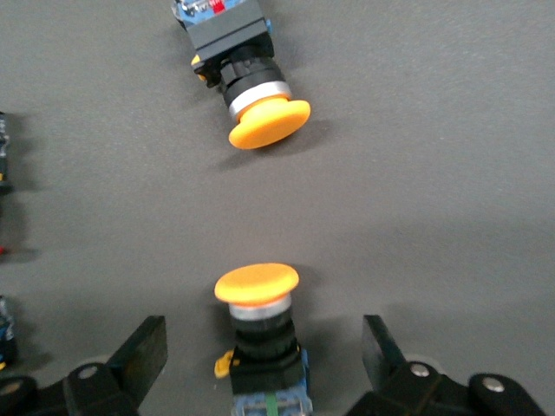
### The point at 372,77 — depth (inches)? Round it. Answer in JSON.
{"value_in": 6}

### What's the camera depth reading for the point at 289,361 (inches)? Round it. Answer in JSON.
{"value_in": 6}

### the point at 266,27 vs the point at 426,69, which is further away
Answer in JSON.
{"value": "point at 426,69"}

